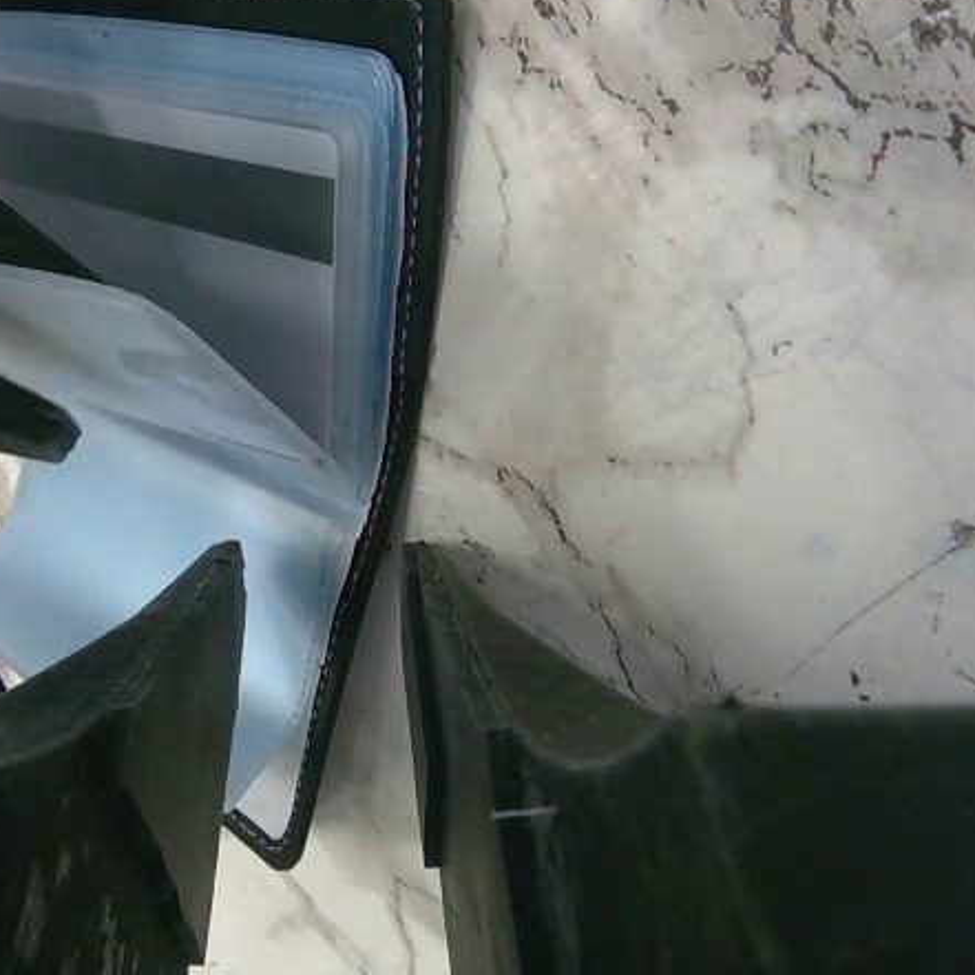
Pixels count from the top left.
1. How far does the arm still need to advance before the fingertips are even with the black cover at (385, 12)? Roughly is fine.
Something like 4 centimetres.
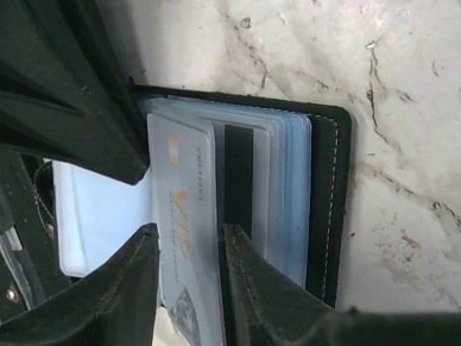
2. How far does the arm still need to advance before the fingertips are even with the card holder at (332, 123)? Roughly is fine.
Something like 2 centimetres.
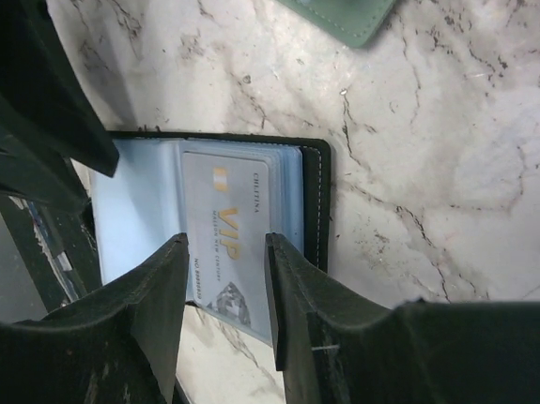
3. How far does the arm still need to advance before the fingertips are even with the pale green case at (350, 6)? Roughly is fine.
Something like 5 centimetres.
